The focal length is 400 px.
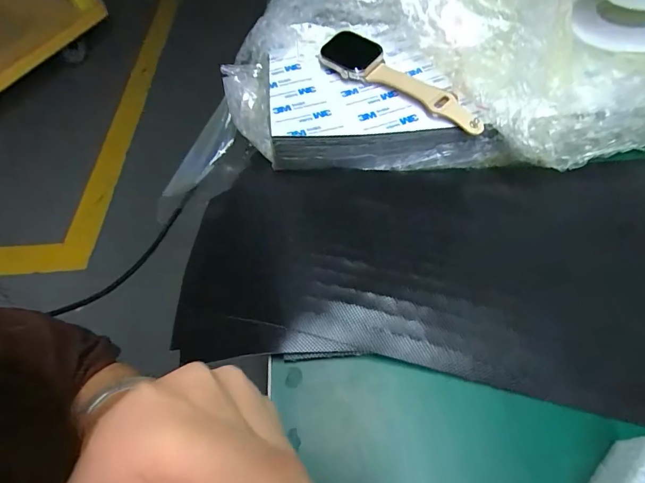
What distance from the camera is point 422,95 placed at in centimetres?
27.1

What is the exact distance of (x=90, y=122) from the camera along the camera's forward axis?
1.561 metres

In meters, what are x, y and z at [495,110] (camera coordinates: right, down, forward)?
(0.109, -0.082, 0.252)

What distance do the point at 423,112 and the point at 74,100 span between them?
1.685m

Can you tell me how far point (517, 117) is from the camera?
0.243 metres

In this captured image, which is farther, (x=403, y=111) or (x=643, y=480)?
(x=403, y=111)

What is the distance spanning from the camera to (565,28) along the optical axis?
0.260 meters

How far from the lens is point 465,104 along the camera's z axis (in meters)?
0.275

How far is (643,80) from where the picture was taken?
24.0cm

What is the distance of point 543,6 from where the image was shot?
25.5 centimetres

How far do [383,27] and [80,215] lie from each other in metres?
1.382

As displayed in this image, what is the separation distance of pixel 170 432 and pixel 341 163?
0.225 metres

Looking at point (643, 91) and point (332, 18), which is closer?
point (643, 91)

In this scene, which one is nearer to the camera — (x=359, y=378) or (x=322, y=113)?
(x=359, y=378)

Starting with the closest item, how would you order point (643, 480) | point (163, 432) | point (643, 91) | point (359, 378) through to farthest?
point (163, 432)
point (643, 480)
point (359, 378)
point (643, 91)

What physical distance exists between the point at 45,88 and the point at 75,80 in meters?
0.107

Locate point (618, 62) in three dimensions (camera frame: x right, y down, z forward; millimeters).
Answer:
(209, -127, 284)

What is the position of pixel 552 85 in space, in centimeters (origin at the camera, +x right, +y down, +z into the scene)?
(14.3, -9.7, 24.9)

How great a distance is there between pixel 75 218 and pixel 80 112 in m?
0.460

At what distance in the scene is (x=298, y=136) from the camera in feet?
0.860

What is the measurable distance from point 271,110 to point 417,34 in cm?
11.8

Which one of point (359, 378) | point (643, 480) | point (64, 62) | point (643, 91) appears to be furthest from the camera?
point (64, 62)

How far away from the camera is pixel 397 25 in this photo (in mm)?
311
